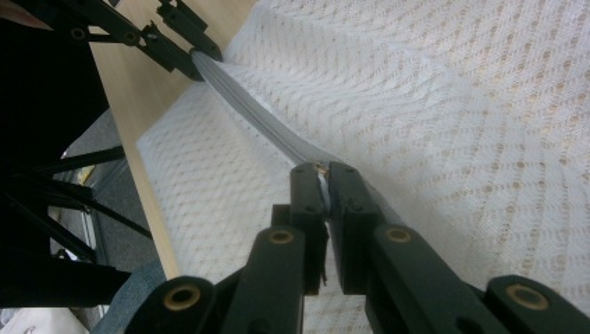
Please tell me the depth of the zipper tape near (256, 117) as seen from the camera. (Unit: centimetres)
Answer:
approximately 15.4 cm
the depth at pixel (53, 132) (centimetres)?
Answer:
approximately 134.3 cm
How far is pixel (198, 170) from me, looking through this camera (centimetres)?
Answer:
approximately 17.6 cm
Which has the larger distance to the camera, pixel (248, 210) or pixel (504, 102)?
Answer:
pixel (248, 210)
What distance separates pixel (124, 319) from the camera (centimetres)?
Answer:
approximately 22.1 cm
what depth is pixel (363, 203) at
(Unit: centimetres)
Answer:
approximately 7.5 cm
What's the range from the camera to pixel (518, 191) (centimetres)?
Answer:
approximately 10.0 cm
